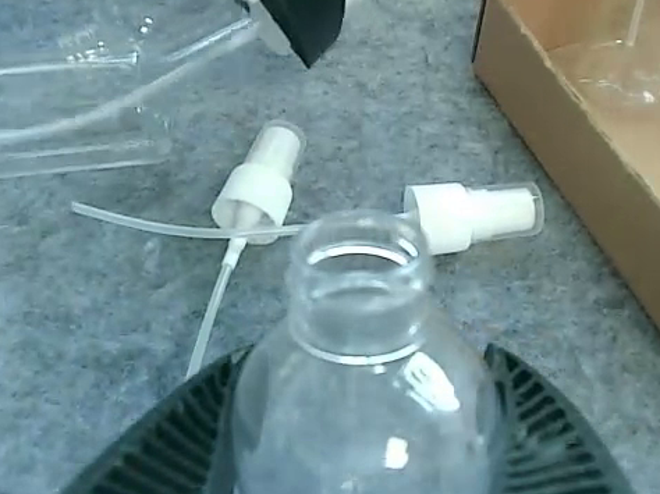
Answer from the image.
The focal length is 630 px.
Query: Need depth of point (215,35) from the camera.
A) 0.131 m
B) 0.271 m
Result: B
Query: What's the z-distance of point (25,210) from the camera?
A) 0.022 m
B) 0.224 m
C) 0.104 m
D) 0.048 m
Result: B
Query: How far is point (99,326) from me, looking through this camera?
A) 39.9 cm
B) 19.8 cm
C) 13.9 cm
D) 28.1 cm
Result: B
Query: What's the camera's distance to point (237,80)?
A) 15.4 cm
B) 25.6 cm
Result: B
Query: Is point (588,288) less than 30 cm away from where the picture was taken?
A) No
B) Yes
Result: B
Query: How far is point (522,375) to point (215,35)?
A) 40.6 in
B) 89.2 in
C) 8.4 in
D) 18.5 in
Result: C
